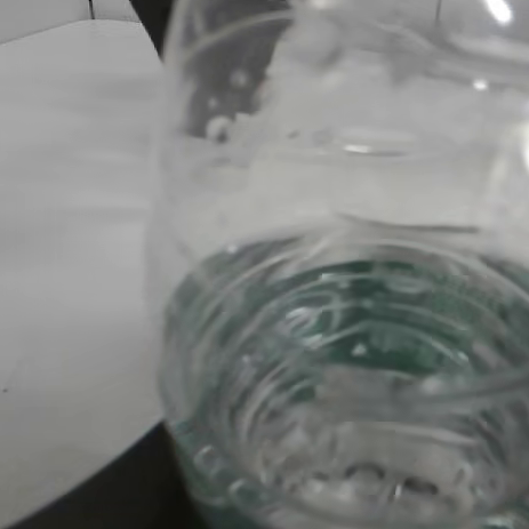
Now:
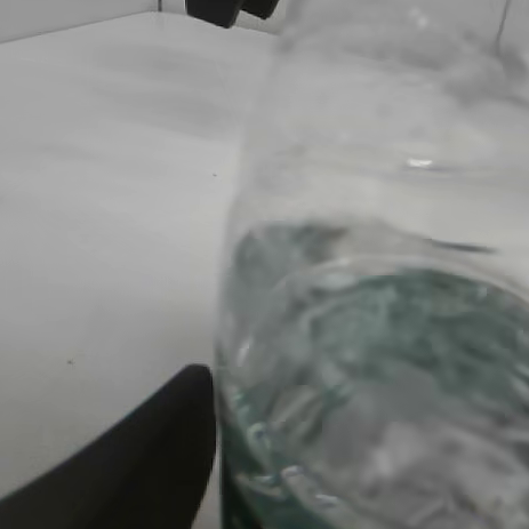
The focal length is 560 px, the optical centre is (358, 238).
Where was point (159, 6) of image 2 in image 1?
[91, 14]
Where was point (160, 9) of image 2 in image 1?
[94, 17]
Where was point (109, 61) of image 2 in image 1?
[39, 74]
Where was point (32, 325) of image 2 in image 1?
out of view
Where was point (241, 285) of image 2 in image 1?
[184, 289]
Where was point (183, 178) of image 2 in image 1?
[120, 187]
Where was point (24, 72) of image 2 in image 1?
out of view
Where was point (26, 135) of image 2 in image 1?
out of view
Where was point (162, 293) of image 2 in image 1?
[101, 307]
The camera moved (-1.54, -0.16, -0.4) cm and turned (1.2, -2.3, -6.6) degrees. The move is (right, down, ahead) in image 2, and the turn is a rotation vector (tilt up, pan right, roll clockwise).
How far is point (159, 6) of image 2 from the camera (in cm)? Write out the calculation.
In image 1: (91, 14)
Lens distortion: small
Without the rotation = (91, 14) rotated by (-1.2, 2.3, 6.6) degrees = (146, 4)
Parallax in x = 146 - 159 = -13 px
Pixels from centre = 146 - 358 = -212 px
Depth = (focal length * move right - pixels from centre * move ahead) / parallax = (560 * (-1.54) - (-212) * (-0.4)) / (-13) = (-862.4 - 84.8) / (-13) = -947.2 / (-13) = 72.9 cm
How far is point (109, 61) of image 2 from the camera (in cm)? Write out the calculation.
In image 1: (39, 74)
Lens distortion: small
Without the rotation = (39, 74) rotated by (-1.2, 2.3, 6.6) degrees = (90, 57)
Parallax in x = 90 - 109 = -19 px
Pixels from centre = 90 - 358 = -268 px
Depth = (focal length * move right - pixels from centre * move ahead) / parallax = (560 * (-1.54) - (-268) * (-0.4)) / (-19) = (-862.4 - 107.2) / (-19) = -969.6 / (-19) = 51.0 cm
